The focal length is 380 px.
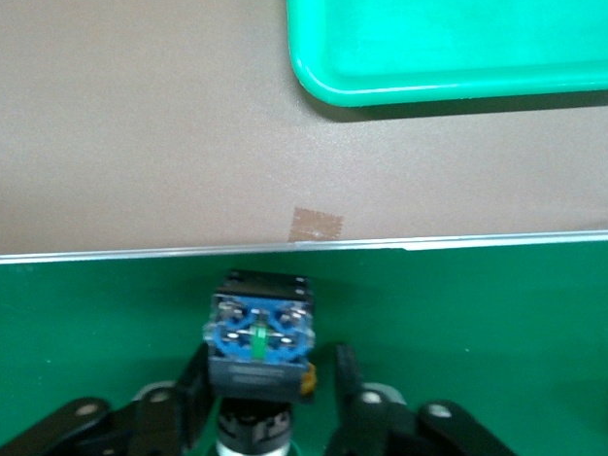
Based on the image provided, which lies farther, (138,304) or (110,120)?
(110,120)

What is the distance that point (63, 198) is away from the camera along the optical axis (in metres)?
0.225

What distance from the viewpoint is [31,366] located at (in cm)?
15.8

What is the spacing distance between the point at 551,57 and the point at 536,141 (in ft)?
0.153

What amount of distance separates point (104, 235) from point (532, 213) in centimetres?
25.6

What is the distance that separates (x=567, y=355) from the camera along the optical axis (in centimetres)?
15.4

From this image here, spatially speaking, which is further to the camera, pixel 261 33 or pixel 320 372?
pixel 261 33

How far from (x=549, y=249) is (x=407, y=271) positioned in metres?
0.058

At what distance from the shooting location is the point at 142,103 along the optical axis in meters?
0.219

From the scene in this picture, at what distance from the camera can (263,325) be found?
4.86 inches

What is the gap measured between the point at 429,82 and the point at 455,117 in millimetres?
31

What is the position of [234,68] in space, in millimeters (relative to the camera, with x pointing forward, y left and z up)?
(216, 40, 92)

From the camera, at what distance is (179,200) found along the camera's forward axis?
22.4 centimetres

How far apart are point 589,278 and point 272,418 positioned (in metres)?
0.136

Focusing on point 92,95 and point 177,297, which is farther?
point 92,95

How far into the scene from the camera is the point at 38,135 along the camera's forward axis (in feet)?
0.729

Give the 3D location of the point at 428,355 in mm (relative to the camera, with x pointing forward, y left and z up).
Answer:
(155, -52, -53)

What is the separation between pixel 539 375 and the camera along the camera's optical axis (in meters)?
0.155

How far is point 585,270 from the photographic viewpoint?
0.150 meters

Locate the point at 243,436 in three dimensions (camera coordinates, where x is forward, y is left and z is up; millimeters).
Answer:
(129, 21, -72)

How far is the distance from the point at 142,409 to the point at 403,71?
205 millimetres
